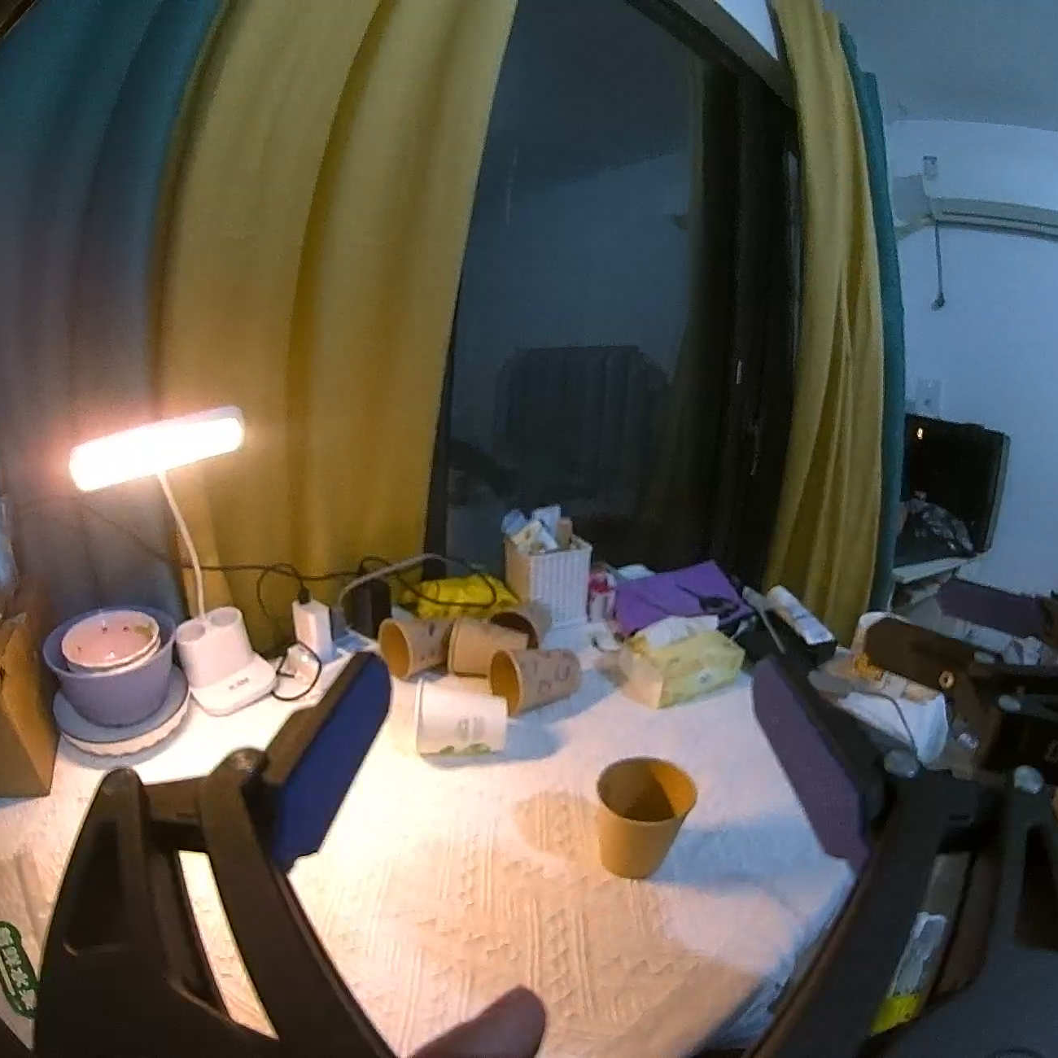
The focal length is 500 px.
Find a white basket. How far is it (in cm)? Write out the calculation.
Pixel: (555, 578)
Edges: (507, 582), (588, 580)
Size in pixels = sqrt((588 - 507)^2 + (582 - 580)^2) = 81 px
True size: about 11.4 cm
Depth = focal length * true size / size in pixels = 500 * 11.4 / 81 = 70.4 cm
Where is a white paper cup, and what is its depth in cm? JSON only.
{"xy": [456, 721], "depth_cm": 40.6}
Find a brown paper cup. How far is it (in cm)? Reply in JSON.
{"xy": [645, 795], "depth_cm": 33.9}
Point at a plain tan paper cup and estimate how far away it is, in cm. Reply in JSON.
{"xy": [415, 648], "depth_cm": 52.4}
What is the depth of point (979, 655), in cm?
11.0
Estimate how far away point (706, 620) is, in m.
0.591
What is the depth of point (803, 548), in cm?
114.8
